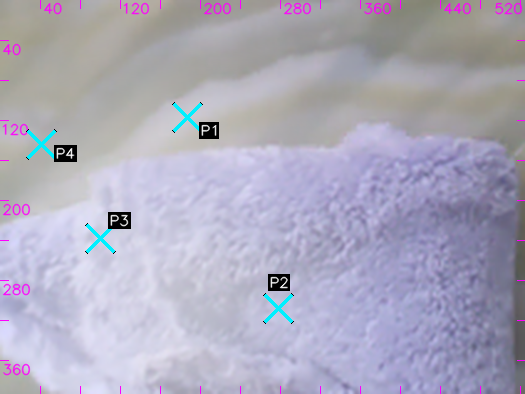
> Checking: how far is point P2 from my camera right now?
22.4 cm
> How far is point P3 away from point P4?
7.2 cm
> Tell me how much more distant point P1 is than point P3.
6.0 cm
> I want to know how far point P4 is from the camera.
28.9 cm
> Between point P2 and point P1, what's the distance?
7.7 cm
